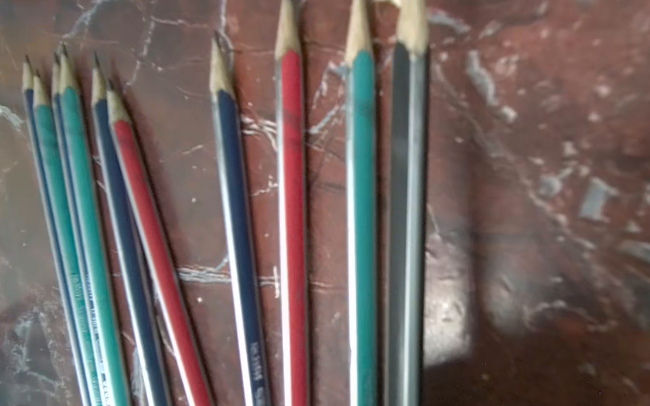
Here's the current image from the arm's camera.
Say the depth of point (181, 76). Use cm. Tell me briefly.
Point (181, 76) sits about 14.3 centimetres away.

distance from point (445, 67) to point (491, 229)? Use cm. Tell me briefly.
The distance is about 3.3 centimetres.

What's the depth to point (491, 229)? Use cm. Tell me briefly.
Approximately 7.8 centimetres.

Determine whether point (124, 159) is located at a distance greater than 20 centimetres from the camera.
Nope

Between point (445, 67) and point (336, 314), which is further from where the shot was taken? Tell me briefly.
Looks like point (336, 314).

